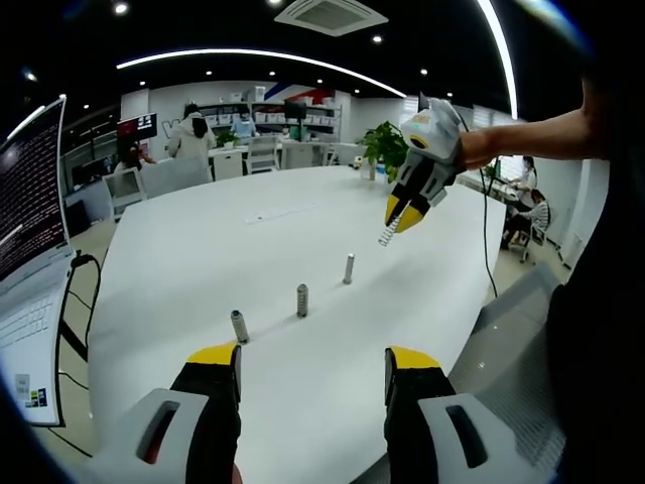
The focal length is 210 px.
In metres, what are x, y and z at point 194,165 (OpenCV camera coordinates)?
(-0.768, -0.533, 1.091)

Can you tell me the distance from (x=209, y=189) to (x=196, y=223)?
413 millimetres

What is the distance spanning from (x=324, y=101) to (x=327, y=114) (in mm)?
505

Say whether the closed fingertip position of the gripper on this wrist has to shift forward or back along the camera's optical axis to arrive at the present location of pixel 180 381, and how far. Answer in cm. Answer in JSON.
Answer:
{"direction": "back", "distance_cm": 5.5}

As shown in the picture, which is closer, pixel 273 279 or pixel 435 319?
pixel 435 319

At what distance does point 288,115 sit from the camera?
369.0cm

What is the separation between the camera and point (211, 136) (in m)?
2.06

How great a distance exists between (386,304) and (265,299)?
204 millimetres

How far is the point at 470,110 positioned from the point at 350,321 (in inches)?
248.62

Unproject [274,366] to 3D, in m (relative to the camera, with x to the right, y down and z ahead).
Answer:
(-0.054, 0.145, 0.238)

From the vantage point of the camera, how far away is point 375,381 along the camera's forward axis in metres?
0.22

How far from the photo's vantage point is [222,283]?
1.187 feet

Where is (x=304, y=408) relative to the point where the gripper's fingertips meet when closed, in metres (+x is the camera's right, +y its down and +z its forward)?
(-0.018, 0.118, 0.077)

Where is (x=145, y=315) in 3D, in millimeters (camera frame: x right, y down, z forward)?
(-298, 110, 269)

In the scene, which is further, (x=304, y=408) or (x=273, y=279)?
(x=273, y=279)

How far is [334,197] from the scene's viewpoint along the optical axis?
816mm

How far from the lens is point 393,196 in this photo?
30.9 centimetres

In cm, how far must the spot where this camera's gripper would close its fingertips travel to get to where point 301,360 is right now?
15.9

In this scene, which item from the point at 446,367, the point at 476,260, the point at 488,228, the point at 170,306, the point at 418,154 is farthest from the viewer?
the point at 488,228

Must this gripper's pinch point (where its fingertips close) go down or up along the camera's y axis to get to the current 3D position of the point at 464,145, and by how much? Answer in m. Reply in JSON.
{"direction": "up", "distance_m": 0.214}

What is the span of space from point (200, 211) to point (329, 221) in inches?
17.63

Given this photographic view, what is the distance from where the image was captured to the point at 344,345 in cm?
27.3

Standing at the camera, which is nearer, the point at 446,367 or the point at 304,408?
the point at 304,408

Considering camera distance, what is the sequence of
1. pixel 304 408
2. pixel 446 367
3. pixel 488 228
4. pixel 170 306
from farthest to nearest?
pixel 488 228, pixel 170 306, pixel 446 367, pixel 304 408

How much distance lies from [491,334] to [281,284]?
403 millimetres

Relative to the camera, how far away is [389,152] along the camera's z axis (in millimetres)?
800

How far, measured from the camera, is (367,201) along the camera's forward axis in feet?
2.63
